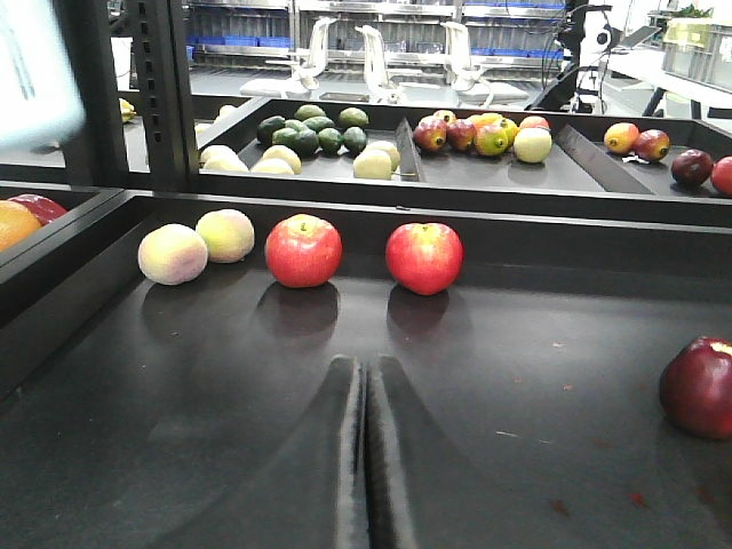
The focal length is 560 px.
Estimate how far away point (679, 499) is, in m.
0.44
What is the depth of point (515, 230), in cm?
80.4
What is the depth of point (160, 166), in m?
0.85
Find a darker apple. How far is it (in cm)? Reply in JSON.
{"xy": [694, 389], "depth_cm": 48.1}
